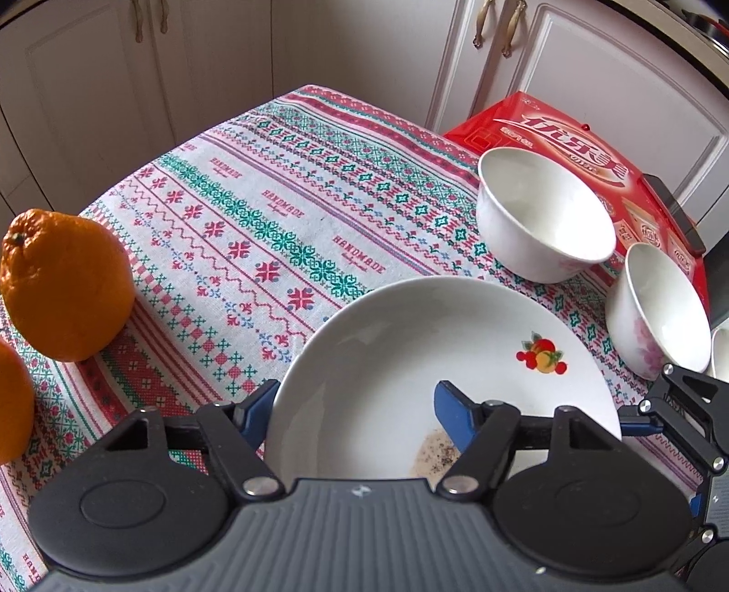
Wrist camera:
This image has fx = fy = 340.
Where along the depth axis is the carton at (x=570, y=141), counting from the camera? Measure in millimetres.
Around 385 mm.
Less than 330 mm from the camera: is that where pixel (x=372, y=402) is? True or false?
True.
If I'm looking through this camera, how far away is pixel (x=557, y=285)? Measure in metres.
It's 0.221 m away.
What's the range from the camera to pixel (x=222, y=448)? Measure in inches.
Roughly 2.9 in from the viewpoint.
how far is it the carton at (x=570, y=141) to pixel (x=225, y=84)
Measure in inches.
The distance is about 34.1 in.
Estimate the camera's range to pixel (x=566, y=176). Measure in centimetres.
Estimated at 21.9 cm.
